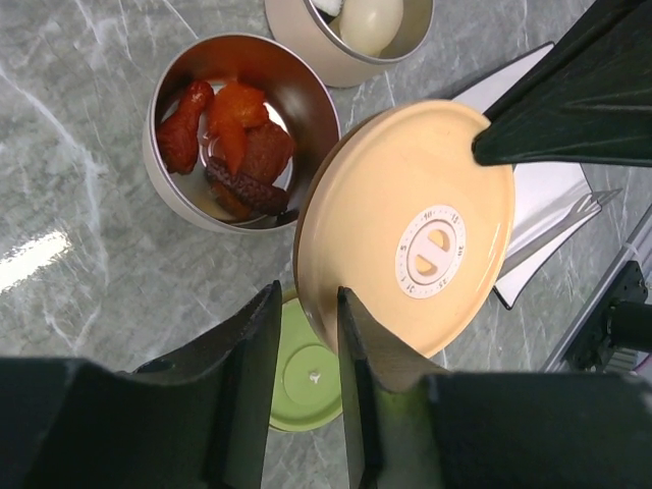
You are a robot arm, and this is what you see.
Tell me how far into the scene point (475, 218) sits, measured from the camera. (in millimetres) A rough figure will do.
The depth is 184mm.
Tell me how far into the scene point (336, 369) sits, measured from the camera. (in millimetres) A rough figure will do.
The depth is 321mm.
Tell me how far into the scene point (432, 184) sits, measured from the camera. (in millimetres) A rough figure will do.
The depth is 165mm.
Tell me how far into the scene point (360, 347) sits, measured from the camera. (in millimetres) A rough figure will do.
The depth is 88mm.
